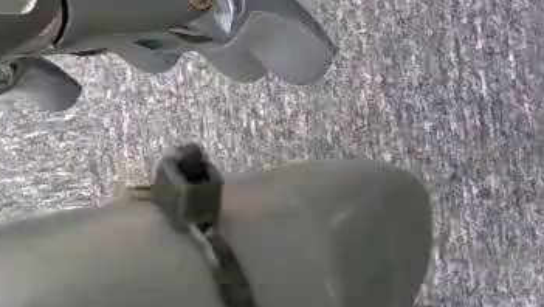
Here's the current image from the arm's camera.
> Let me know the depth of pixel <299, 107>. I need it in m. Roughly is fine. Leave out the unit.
0.67
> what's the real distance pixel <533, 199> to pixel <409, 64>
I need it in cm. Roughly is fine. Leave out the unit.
15
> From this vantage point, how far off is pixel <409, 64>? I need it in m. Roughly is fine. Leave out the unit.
0.63
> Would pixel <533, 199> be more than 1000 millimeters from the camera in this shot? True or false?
false
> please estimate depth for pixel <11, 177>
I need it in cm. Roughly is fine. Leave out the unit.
81
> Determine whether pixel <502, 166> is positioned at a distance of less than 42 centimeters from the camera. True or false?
false
